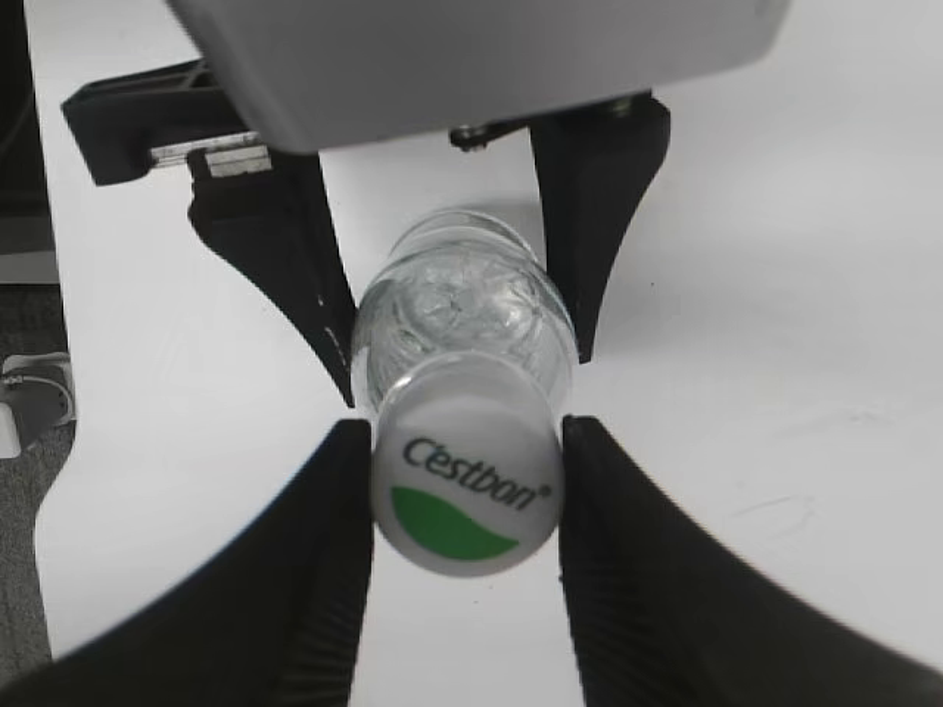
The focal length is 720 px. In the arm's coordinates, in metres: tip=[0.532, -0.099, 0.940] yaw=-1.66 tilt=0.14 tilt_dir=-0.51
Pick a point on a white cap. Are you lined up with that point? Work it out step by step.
White cap: at (464, 488)
Going straight down, the gripper lands at: (467, 478)
Error right in the picture: about -0.001 m
Error up in the picture: about 0.005 m
Picture right, in the arm's axes = (cos(yaw), sin(yaw)) = (cos(-1.66), sin(-1.66)) = (-0.089, -0.996)
Picture up, in the arm's axes = (-sin(yaw), cos(yaw)) = (0.996, -0.089)
Move = error right * picture right + error up * picture up = -0.001 * (-0.089, -0.996) + 0.005 * (0.996, -0.089) = (0.005, 0.001) m
New position = tip + move = (0.532, -0.099) + (0.005, 0.001) = (0.537, -0.098) m
Distance to move = sqrt(0.005^2 + 0.001^2) = 0.005 m
Lined up (within 0.02 m)? 0.005 < 0.02, so yes
